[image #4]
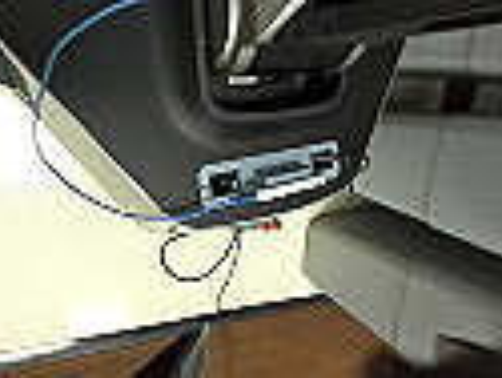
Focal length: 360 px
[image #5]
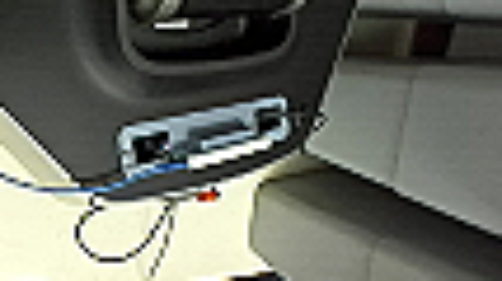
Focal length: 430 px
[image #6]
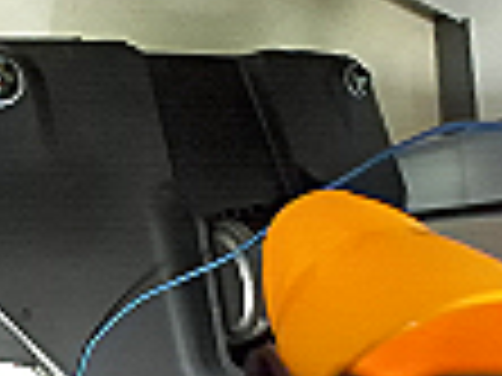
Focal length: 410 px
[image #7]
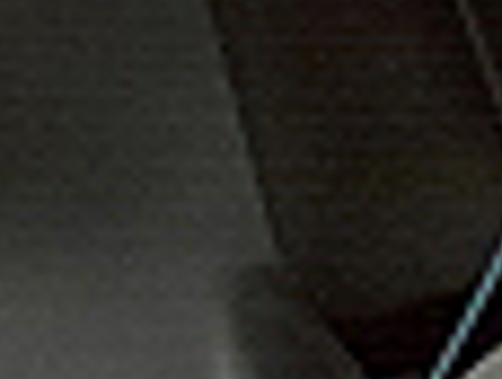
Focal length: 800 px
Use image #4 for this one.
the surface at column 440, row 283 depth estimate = 70.9 cm
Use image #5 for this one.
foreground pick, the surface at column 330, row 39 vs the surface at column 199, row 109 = the surface at column 199, row 109
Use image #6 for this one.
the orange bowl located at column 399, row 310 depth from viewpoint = 11.2 cm
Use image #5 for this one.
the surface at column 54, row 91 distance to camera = 35.0 cm
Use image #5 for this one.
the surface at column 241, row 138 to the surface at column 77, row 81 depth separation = 10.0 cm
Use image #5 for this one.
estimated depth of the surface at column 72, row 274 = 78.2 cm
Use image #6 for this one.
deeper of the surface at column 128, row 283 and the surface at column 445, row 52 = the surface at column 445, row 52
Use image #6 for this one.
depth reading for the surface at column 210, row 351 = 41.0 cm
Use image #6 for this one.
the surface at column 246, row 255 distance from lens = 39.1 cm
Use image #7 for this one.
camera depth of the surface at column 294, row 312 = 32.4 cm
